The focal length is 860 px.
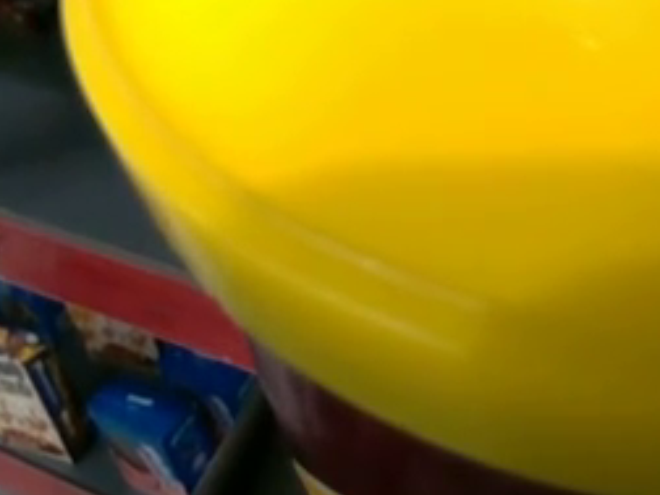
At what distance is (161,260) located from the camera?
0.518 m

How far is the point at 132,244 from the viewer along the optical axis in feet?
1.742

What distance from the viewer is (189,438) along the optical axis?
0.804m

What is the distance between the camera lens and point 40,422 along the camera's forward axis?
894mm

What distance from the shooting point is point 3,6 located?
0.760 meters

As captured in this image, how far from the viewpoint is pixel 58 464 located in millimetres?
920
